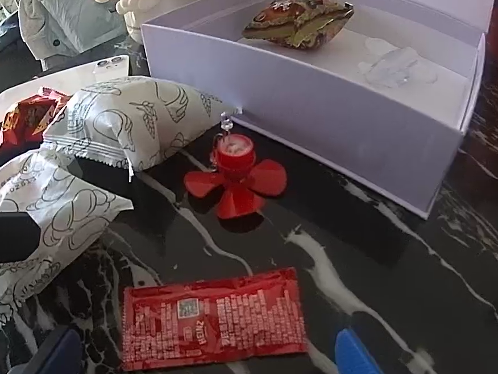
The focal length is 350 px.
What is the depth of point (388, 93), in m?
0.238
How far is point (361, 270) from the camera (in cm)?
15.6
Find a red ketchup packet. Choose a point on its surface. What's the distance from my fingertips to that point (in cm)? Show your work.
Where the fingertips would meet: pixel (210, 328), depth ≈ 12.9 cm
Red ketchup packet: pixel (244, 316), depth ≈ 14.2 cm
Ahead = object depth - fingertip depth = 14.2 - 12.9 = 1.3 cm
Right of the fingertips ≈ 1.4 cm
Down from the fingertips ≈ -0.2 cm
Total distance = sqrt(ahead^2 + right^2 + down^2) = sqrt(1.3^2 + 1.4^2 + (-0.2)^2) = 1.9 cm
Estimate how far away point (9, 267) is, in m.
0.135
